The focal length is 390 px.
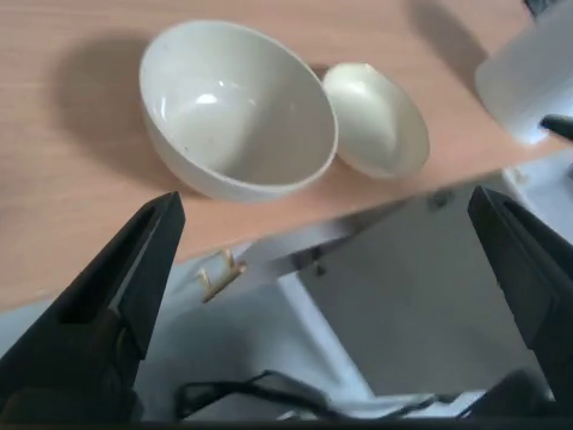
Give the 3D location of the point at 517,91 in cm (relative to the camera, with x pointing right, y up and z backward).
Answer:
(32.5, 17.4, -53.4)

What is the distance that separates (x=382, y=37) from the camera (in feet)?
1.746

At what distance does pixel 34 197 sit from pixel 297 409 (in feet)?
2.364

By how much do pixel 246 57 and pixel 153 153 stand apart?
0.105m

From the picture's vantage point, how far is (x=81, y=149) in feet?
0.897

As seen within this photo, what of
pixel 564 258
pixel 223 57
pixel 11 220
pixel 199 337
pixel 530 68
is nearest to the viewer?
pixel 564 258

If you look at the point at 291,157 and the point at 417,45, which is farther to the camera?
the point at 417,45

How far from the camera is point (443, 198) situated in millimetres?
641

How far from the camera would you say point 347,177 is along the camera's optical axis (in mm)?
383

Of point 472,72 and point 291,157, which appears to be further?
point 472,72

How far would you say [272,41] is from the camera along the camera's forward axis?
11.84 inches

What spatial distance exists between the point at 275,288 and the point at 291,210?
2.642ft

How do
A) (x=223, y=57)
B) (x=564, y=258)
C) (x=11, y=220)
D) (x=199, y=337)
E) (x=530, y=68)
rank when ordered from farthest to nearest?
1. (x=199, y=337)
2. (x=530, y=68)
3. (x=223, y=57)
4. (x=11, y=220)
5. (x=564, y=258)

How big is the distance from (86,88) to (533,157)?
616mm

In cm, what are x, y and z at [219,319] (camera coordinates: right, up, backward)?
(-17.6, -27.1, -100.8)

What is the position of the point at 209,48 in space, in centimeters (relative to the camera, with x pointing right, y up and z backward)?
(-5.8, 12.4, -29.1)

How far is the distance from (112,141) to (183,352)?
0.775 meters

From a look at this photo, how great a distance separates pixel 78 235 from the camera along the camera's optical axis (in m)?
0.248

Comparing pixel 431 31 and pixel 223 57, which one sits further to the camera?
pixel 431 31

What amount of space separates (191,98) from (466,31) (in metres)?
0.578

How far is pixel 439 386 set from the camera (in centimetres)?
78.8

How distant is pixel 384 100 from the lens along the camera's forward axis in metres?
0.443

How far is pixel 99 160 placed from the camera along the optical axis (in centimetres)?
27.6
